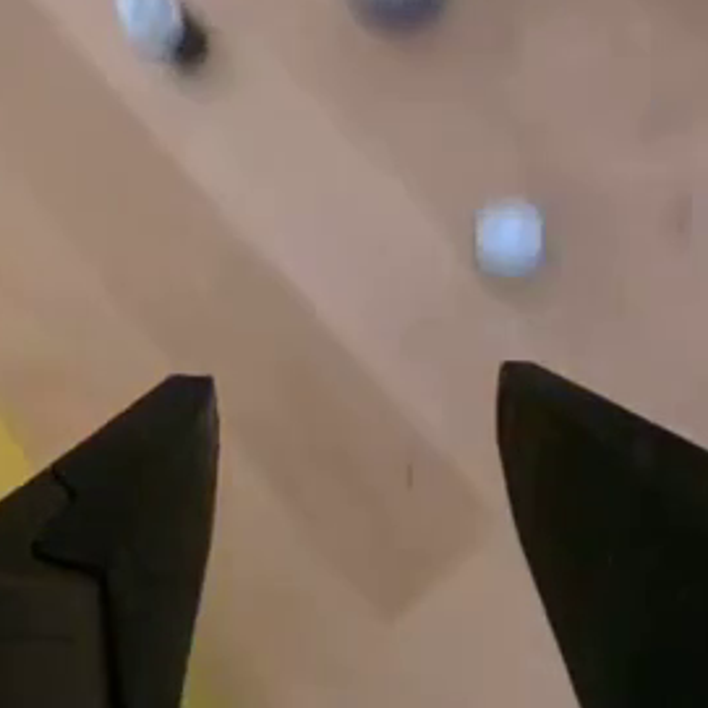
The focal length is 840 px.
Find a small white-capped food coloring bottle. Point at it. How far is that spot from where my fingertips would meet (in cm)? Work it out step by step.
Where the fingertips would meet: at (361, 393), depth ~ 10.9 cm
Small white-capped food coloring bottle: at (508, 239), depth ~ 22.6 cm
Forward = object depth - fingertip depth = 22.6 - 10.9 = 11.7 cm
Right of the fingertips ~ 5.1 cm
Down from the fingertips ~ -2.1 cm
Straight-line distance = sqrt(forward**2 + right**2 + down**2) = sqrt(11.7**2 + 5.1**2 + (-2.1)**2) = 12.9 cm
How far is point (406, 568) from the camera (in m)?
0.251
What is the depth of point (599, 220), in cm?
25.0
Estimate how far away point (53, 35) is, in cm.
30.3
